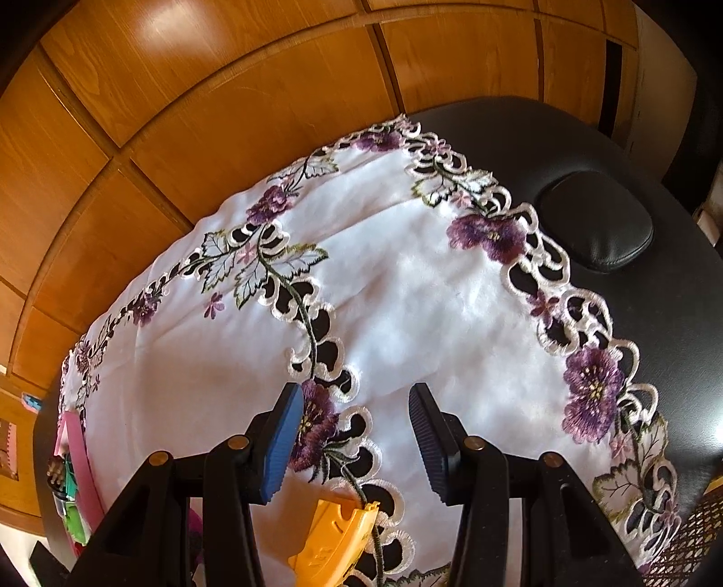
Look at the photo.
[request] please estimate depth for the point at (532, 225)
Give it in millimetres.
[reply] 175 mm
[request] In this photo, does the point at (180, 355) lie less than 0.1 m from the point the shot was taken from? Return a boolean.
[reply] False
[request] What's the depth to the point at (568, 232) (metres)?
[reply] 0.169 m
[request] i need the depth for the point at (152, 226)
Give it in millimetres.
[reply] 334 mm
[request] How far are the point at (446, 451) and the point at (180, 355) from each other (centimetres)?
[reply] 25.1 cm
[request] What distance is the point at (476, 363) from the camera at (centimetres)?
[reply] 15.2 cm
